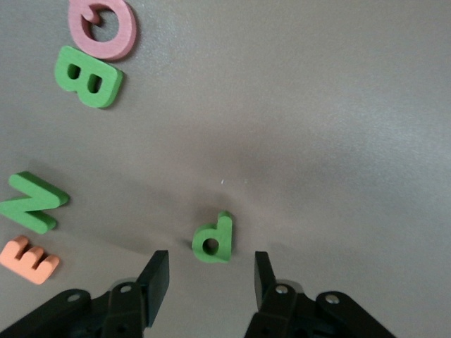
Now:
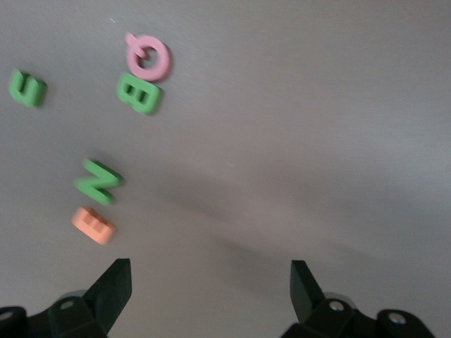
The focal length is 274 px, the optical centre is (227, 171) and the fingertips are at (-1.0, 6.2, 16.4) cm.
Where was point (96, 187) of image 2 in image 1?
[29, 211]
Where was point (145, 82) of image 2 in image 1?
[98, 62]
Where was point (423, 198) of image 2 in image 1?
out of view
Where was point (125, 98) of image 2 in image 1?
[68, 86]
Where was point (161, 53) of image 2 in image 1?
[123, 18]
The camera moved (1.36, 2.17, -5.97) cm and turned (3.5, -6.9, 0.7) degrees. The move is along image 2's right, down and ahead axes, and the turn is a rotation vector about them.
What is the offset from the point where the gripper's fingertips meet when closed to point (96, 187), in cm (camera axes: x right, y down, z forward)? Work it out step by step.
In image 1: (29, 211)
Lens distortion: small
Without the rotation = (29, 211) rotated by (-3.5, 6.9, -0.7) degrees = (74, 227)
Shift in y = 227 − 187 = 40 px
Pixels from centre = 227 − 171 = 56 px
Depth = (focal length × move down − pixels from centre × move ahead) ÷ shift = (274 × 2.17 − 56 × (-5.97)) ÷ 40 = (594.58 − (-334.32)) ÷ 40 = 928.9 ÷ 40 = 23.2 cm
Right of the camera = (x − centre x) × depth ÷ focal length = (96 − 227) × 23.2 ÷ 274 = -11.1 cm
Down from the camera = (y − centre y) × depth ÷ focal length = (187 − 171) × 23.2 ÷ 274 = 1.4 cm
Offset = (right, down, depth) − fingertips = (-11.1, 1.4, 23.2) − (-1.0, 6.2, 16.4) = (-10.1, -4.8, 6.8) cm
If I closed now, would that point be between the fingertips? no
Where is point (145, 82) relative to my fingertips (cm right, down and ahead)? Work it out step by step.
In image 1: (98, 62)
Lens distortion: small
Without the rotation = (98, 62) rotated by (-3.5, 6.9, -0.7) degrees = (137, 87)
Shift in x = 137 − 145 = -8 px, too small to triangulate
Estimated depth ≈ 21.3 cm
Right of the camera = (x − centre x) × depth ÷ focal length = (145 − 227) × 21.3 ÷ 274 = -6.4 cm
Down from the camera = (y − centre y) × depth ÷ focal length = (82 − 171) × 21.3 ÷ 274 = -6.9 cm
Offset = (right, down, depth) − fingertips = (-6.4, -6.9, 21.3) − (-1.0, 6.2, 16.4) = (-5.4, -13.1, 4.9) cm
If I closed now, would that point be between the fingertips? no
